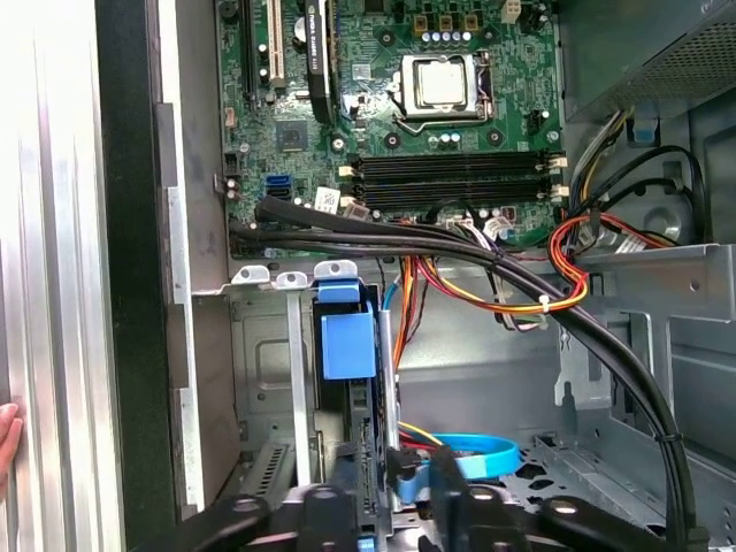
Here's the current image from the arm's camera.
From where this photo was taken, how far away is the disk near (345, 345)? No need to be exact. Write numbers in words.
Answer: eighteen centimetres
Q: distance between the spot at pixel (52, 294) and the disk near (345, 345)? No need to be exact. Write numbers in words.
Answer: twenty-seven centimetres
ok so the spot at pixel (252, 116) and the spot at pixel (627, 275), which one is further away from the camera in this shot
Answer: the spot at pixel (252, 116)
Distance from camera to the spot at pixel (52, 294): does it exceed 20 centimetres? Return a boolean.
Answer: true
